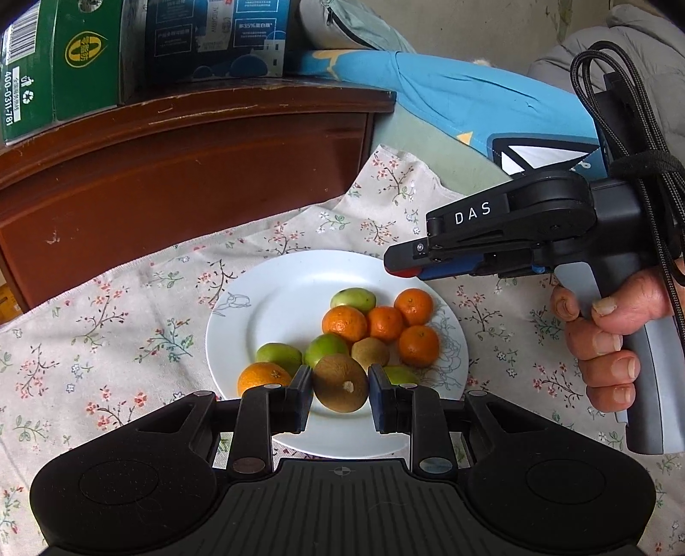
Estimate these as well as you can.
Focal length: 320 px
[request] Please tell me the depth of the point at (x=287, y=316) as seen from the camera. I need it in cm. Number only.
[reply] 25.9
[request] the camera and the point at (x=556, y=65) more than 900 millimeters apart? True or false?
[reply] False.
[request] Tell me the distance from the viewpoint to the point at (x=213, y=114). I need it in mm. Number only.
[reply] 227
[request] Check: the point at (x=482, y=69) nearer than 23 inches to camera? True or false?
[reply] True.
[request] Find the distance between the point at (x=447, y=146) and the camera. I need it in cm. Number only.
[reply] 31.4
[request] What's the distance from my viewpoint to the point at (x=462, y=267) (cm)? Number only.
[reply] 21.8
